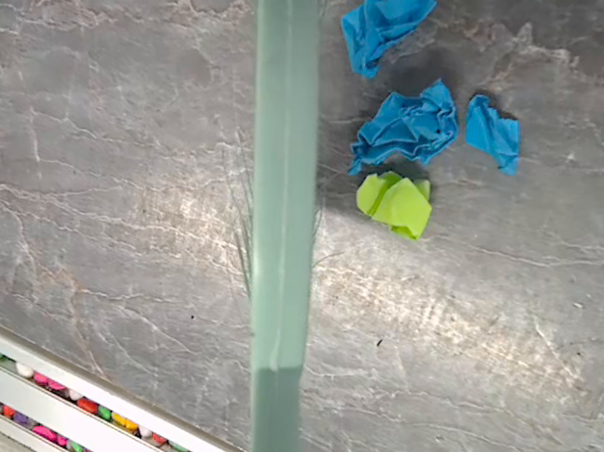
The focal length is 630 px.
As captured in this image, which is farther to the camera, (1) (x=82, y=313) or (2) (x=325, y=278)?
(1) (x=82, y=313)

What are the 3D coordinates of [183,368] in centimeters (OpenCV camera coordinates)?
(-5.7, 6.4, 29.2)

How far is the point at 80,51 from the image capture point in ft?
0.88

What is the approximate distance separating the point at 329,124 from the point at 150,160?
8.1 centimetres

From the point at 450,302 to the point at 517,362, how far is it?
3.3 centimetres

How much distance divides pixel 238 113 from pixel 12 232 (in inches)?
5.38

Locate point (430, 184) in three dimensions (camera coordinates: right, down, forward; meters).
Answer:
(0.047, -0.014, 0.238)

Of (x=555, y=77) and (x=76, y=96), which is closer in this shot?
(x=555, y=77)

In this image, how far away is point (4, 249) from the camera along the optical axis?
30.9 cm

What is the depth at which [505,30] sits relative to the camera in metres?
0.22

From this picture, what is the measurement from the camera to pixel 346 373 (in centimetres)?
26.7

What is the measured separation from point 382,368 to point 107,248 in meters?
0.14

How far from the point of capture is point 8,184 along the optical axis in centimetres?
29.8

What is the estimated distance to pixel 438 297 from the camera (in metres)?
0.25

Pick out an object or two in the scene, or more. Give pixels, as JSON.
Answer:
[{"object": "mint-green brush", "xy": [284, 119]}]

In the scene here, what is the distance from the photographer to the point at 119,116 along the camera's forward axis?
27.1 cm

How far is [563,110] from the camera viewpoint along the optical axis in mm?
220

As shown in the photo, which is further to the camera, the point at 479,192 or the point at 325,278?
the point at 325,278
